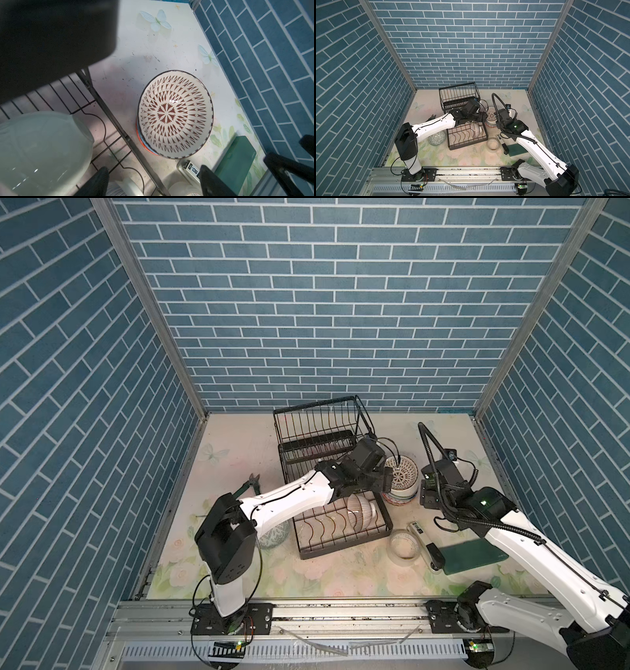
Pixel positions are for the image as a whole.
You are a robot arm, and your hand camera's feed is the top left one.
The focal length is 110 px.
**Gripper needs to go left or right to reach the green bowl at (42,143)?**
left

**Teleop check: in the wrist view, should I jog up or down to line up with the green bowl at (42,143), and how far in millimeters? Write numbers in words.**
four millimetres up

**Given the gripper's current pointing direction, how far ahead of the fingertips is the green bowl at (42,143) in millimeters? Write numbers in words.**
twenty-seven millimetres

